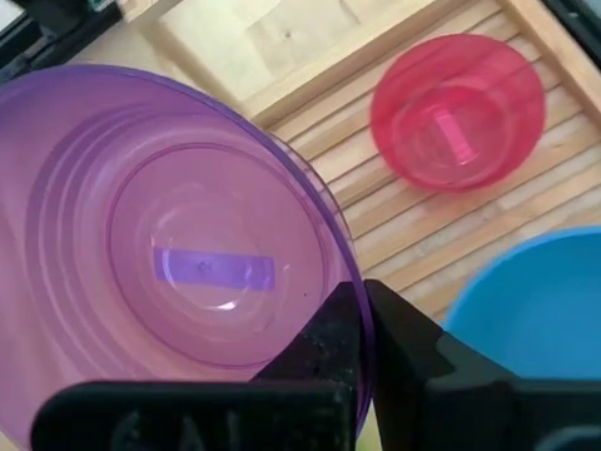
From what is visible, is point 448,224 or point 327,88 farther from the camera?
point 327,88

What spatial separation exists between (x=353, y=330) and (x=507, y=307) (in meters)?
0.172

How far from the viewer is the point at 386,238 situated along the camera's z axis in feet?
1.067

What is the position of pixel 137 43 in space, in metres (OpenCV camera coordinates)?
(-0.177, -0.197, 0.443)

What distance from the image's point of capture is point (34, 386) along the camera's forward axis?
0.123 m

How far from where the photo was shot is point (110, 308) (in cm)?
14.2

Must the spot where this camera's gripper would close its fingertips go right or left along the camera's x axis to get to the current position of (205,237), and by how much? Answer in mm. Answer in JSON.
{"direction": "left", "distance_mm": 46}

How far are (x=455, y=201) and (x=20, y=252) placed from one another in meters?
0.282

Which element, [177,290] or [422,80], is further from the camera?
[422,80]

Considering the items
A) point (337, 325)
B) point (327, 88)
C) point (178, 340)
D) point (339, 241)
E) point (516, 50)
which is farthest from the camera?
point (327, 88)

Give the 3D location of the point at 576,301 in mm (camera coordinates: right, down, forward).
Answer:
(147, 40, 208)

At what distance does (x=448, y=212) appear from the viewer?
0.314 m

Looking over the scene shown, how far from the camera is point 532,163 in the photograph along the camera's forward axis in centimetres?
30.1

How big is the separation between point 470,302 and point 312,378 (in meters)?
0.163

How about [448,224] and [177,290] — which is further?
[448,224]

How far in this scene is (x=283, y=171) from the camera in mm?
119

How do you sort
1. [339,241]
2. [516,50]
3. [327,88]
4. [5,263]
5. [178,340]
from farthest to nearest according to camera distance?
[327,88] → [516,50] → [178,340] → [5,263] → [339,241]

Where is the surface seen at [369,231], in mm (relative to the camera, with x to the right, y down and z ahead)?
(57, 5, 330)

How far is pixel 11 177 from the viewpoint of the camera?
0.367 ft

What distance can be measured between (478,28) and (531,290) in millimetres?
235

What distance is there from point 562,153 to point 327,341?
0.306 meters

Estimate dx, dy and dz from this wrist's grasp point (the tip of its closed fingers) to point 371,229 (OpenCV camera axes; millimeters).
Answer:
(44, -16, 222)

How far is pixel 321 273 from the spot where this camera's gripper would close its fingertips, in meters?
0.020

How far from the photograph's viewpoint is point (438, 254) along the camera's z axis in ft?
1.019

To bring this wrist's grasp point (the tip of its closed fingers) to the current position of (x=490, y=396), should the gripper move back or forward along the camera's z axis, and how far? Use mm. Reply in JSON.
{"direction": "back", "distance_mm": 69}

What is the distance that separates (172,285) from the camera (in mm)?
140

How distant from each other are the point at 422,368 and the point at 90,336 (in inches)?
4.72
